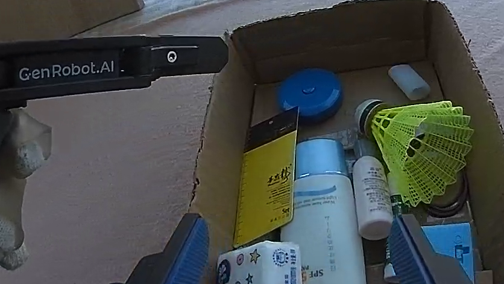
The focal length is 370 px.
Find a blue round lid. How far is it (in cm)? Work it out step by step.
Location: (313, 90)
Opposite edges: (277, 96), (342, 96)
Size in the image = 342 − 277 = 65 px
Physical size ≈ 4.9 cm
Distance from the camera = focal length × physical size / size in the image = 370 × 4.9 / 65 = 27.9 cm
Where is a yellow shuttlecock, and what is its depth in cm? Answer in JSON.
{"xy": [424, 139], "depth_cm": 20.2}
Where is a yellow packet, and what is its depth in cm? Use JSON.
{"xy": [270, 148], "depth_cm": 25.6}
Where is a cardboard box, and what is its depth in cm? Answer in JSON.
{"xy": [354, 38], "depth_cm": 28.4}
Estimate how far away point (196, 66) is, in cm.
16.7
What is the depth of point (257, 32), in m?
0.281
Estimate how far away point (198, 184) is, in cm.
20.5
